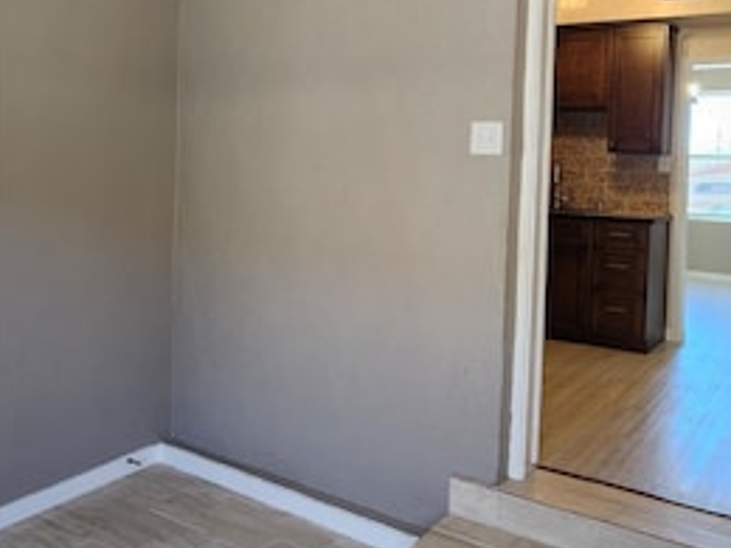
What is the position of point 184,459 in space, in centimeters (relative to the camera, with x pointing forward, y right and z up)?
(364, -86, -85)

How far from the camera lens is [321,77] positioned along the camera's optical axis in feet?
9.87

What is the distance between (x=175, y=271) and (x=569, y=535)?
207 cm

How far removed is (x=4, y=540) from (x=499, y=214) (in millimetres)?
2256

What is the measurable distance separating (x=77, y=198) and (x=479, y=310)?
1731 mm

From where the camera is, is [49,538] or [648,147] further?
[648,147]

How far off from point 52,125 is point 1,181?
310 millimetres

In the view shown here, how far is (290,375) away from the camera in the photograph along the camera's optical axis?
3261mm

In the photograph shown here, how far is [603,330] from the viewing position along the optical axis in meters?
5.25

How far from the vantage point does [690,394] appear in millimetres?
4200

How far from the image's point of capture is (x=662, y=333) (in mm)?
5502

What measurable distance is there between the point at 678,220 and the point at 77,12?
436 cm

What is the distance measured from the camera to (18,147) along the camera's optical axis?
2.89 m

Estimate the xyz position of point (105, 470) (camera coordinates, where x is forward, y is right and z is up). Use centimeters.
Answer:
(347, -117, -86)

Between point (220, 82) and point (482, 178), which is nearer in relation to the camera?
point (482, 178)

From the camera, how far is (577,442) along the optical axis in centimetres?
338

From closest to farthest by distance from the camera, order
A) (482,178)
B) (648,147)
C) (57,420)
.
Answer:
(482,178) < (57,420) < (648,147)

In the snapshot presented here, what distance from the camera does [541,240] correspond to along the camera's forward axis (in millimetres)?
2757

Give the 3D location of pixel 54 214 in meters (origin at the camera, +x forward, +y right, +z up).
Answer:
(3.07, -1.28, 0.25)

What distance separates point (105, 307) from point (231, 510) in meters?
1.03

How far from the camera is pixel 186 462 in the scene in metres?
3.63

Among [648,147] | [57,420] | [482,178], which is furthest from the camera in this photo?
[648,147]

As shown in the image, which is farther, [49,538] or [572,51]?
[572,51]
